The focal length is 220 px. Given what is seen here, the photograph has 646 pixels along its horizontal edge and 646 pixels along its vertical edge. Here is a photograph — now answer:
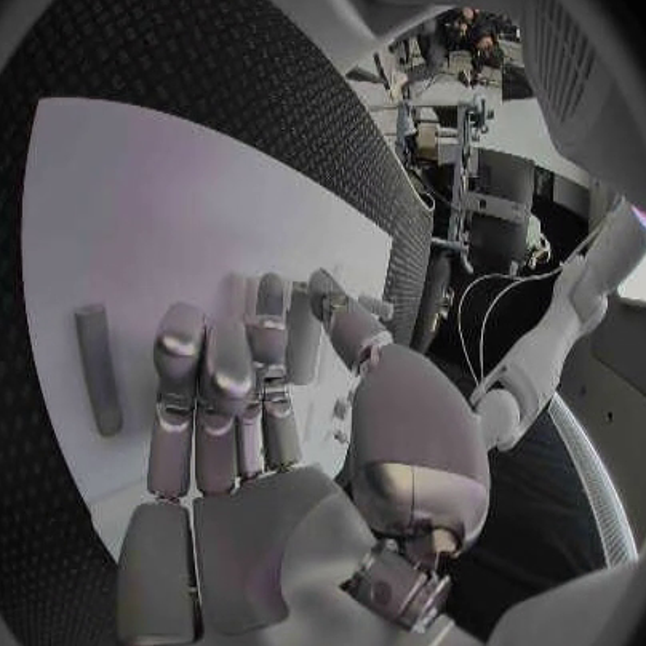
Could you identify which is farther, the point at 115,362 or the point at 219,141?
the point at 219,141

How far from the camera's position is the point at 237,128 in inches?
4.10

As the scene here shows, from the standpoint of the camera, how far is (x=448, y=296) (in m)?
1.56

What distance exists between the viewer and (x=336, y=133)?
0.575 ft

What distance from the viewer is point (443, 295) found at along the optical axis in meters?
1.53

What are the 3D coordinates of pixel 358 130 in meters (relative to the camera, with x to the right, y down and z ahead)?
(0.043, -0.171, 0.202)

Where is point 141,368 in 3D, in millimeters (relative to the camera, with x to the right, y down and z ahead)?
(-98, 18, 88)

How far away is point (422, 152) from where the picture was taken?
1.02m

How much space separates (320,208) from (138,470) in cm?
21.2

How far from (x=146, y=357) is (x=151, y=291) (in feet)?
0.10

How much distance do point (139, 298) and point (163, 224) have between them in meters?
0.03

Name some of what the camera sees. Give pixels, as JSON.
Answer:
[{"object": "grey bar", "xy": [95, 370]}]

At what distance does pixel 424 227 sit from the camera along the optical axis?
51.7cm

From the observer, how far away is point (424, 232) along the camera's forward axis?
0.52 metres

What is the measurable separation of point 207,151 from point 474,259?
126.1cm

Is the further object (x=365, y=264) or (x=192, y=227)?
(x=365, y=264)

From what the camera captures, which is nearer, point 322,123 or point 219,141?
point 219,141

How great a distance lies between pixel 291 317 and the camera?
147mm
